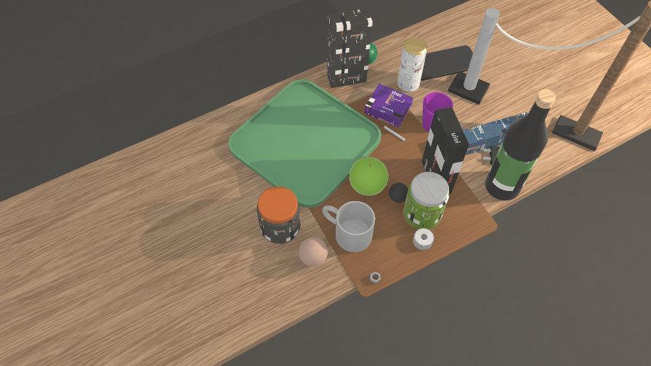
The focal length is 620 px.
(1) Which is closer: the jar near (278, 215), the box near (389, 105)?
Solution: the jar
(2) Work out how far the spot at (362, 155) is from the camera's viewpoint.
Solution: 1.4 meters
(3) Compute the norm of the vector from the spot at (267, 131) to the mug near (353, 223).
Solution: 0.3 meters
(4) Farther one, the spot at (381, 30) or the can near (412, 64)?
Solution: the spot at (381, 30)
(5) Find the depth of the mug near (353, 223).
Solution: 1.3 meters
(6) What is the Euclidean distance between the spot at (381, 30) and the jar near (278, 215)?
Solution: 1.5 meters
